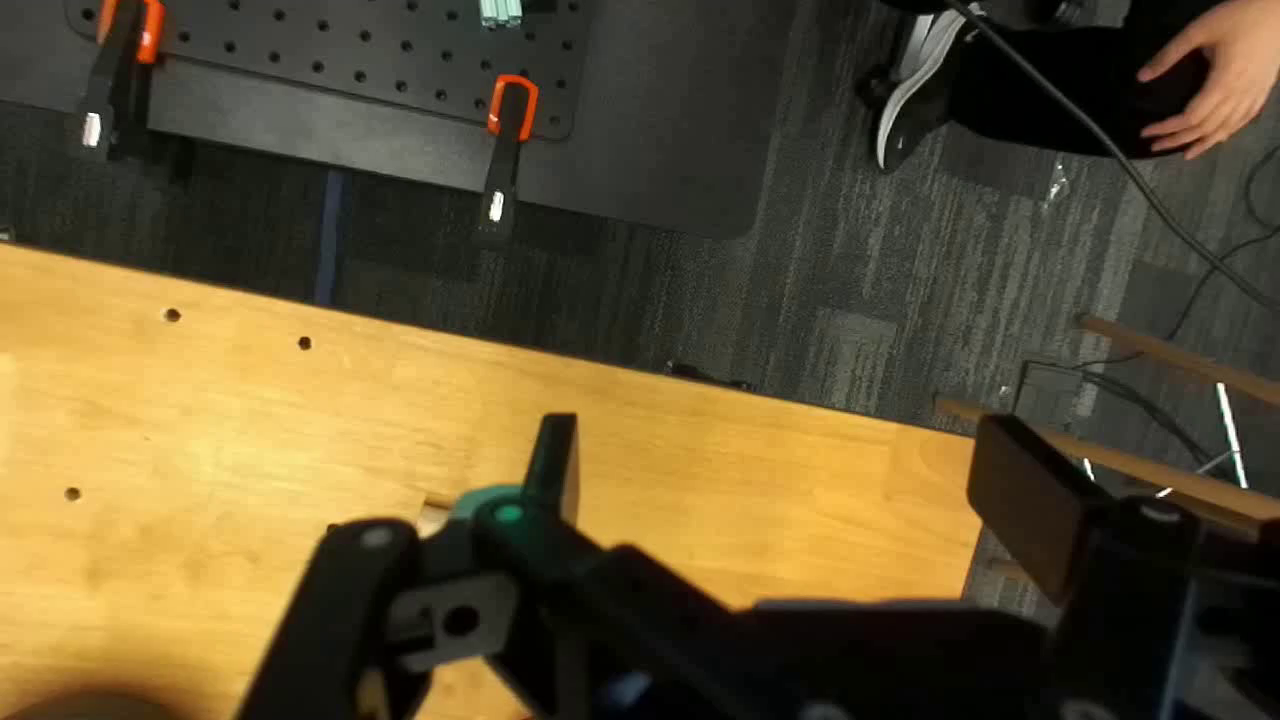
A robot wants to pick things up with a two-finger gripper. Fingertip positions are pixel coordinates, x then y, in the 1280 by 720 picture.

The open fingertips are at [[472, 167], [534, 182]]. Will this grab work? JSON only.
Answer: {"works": true}

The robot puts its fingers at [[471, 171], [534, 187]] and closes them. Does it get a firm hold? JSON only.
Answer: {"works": true}

